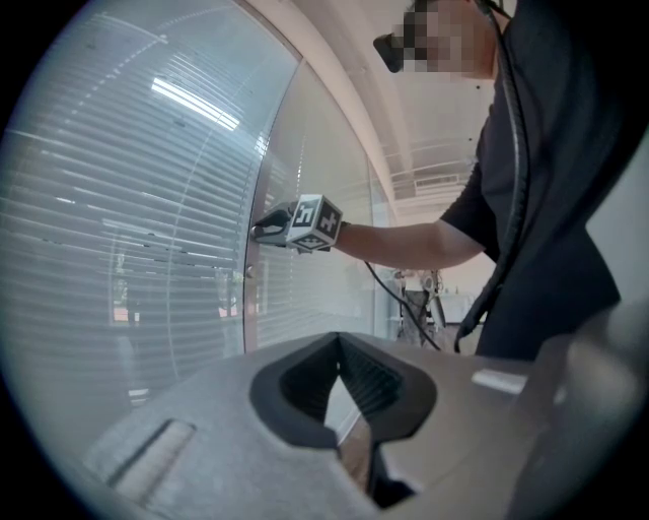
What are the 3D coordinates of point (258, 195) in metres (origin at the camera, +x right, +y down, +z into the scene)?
(-0.175, -0.163, 0.355)

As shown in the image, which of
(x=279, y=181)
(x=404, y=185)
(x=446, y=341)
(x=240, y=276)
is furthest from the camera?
(x=404, y=185)

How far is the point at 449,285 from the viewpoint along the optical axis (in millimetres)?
2346

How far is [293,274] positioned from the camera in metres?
0.449

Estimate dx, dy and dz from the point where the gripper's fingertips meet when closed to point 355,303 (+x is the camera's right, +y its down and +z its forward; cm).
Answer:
(15.6, 19.7, 73.4)

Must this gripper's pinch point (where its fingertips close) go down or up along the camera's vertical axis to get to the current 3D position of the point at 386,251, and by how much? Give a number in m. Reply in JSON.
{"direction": "up", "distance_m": 0.069}

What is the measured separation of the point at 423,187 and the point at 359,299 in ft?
9.809

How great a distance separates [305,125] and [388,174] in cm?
282.2

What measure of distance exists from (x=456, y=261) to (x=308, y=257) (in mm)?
418

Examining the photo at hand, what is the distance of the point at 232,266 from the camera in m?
0.300

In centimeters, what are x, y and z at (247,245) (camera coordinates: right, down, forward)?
(-17.9, -3.2, 32.6)

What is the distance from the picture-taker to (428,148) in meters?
2.111

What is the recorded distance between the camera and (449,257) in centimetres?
25.7

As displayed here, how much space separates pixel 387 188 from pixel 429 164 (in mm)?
1235

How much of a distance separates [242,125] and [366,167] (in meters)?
1.284

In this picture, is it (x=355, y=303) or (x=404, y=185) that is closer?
(x=355, y=303)

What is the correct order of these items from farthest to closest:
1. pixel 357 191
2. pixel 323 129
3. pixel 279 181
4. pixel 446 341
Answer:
pixel 446 341
pixel 357 191
pixel 323 129
pixel 279 181

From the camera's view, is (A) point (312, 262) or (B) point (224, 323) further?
(A) point (312, 262)

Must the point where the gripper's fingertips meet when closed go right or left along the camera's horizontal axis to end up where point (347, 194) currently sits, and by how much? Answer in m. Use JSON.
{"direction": "right", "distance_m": 0.112}

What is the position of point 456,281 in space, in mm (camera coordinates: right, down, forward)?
(2386, 415, 2296)

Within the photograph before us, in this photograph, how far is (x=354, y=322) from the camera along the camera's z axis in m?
0.816

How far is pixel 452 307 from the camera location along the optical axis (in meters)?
2.279

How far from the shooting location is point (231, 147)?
11.38 inches

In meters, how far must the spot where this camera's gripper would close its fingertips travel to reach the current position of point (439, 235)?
0.276

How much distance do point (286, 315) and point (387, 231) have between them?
34.0cm

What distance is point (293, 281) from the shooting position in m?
0.447
